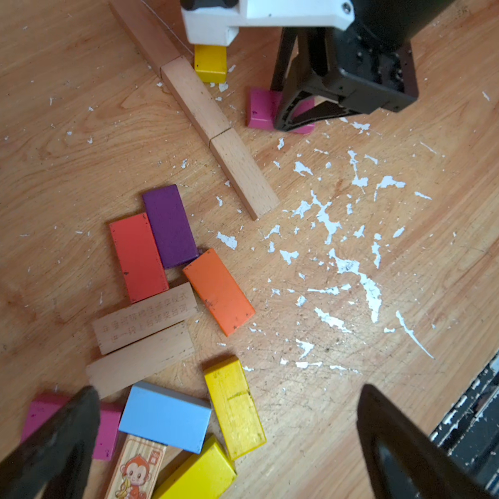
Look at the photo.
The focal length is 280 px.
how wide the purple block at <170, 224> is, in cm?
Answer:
2.9 cm.
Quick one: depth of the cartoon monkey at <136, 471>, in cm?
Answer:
19.2 cm.
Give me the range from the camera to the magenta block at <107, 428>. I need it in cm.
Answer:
19.4 cm.
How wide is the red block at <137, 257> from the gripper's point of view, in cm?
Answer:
3.0 cm.
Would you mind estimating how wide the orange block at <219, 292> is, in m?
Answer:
0.029 m.
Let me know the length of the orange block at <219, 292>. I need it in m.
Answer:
0.060 m.
